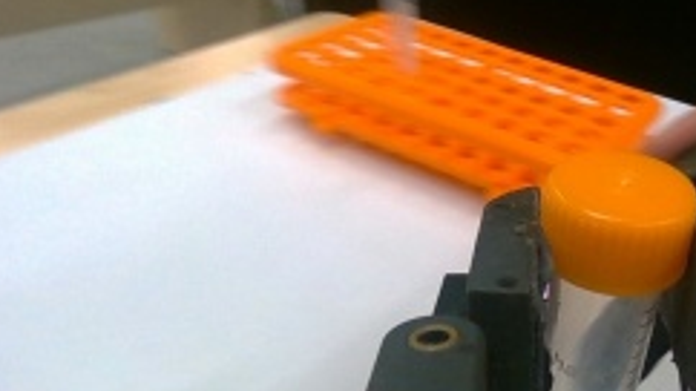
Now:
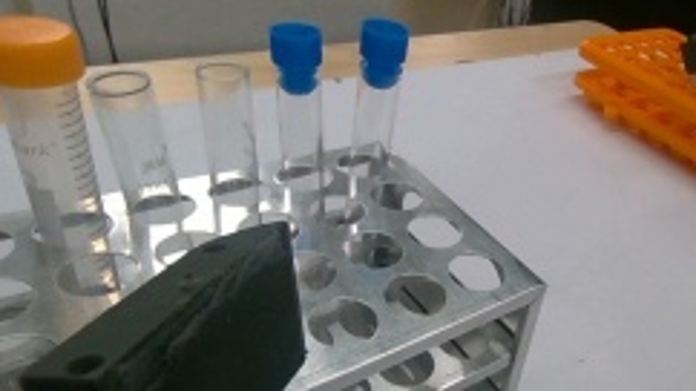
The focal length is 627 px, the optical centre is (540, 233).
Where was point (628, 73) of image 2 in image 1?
[324, 79]
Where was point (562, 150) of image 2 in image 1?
[265, 190]
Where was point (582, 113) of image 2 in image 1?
[294, 134]
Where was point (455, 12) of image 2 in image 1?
[227, 20]
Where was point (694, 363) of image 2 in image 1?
out of view
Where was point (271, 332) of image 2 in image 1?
on the gripper
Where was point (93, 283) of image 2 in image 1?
out of view
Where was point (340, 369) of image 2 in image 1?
out of view
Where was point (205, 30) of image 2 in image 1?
out of view
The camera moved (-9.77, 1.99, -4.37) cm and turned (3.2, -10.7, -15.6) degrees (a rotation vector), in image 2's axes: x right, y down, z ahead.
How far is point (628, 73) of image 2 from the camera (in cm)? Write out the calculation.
In image 1: (324, 79)
Lens distortion: small
Without the rotation = (324, 79) rotated by (-3.2, 10.7, 15.6) degrees = (490, 86)
Parallax in x = 490 - 628 = -138 px
Pixels from centre = 490 - 540 = -50 px
Depth = (focal length · move right - pixels from centre · move ahead) / parallax = (627 · (-9.77) - (-50) · (-4.37)) / (-138) = (-6125.79 - 218.5) / (-138) = -6344.29 / (-138) = 46.0 cm
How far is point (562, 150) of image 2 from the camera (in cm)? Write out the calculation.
In image 1: (265, 190)
Lens distortion: small
Without the rotation = (265, 190) rotated by (-3.2, 10.7, 15.6) degrees = (410, 174)
Parallax in x = 410 - 562 = -152 px
Pixels from centre = 410 - 540 = -130 px
Depth = (focal length · move right - pixels from centre · move ahead) / parallax = (627 · (-9.77) - (-130) · (-4.37)) / (-152) = (-6125.79 - 568.1) / (-152) = -6693.89 / (-152) = 44.0 cm
